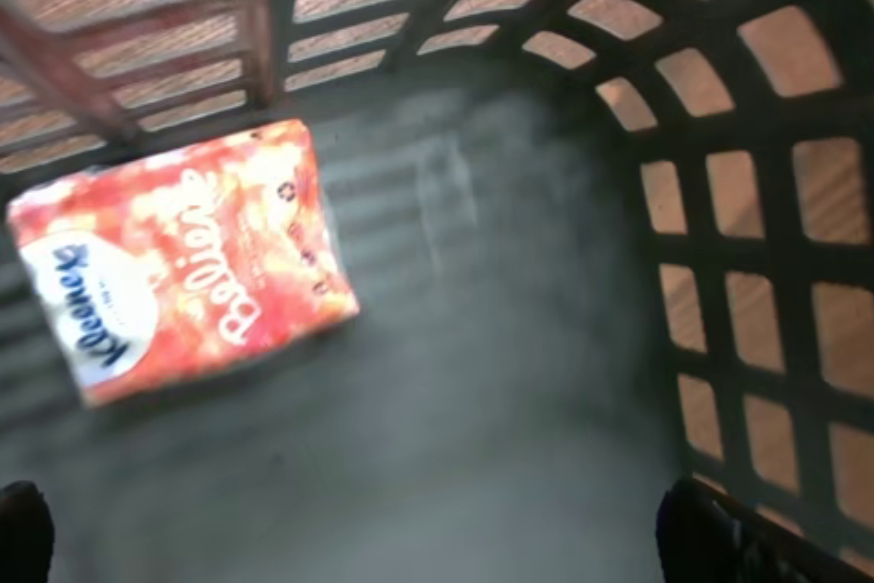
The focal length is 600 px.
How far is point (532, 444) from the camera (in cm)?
20.1
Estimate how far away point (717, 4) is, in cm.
11.7
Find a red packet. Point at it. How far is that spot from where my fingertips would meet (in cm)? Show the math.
Where the fingertips would meet: pixel (350, 512), depth ≈ 9.5 cm
Red packet: pixel (174, 244), depth ≈ 14.1 cm
Ahead = object depth - fingertip depth = 14.1 - 9.5 = 4.6 cm
Right of the fingertips ≈ -4.2 cm
Down from the fingertips ≈ -4.7 cm
Straight-line distance = √(ahead² + right² + down²) = √(4.6² + (-4.2)² + (-4.7)²) = 7.8 cm
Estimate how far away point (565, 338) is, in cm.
19.7
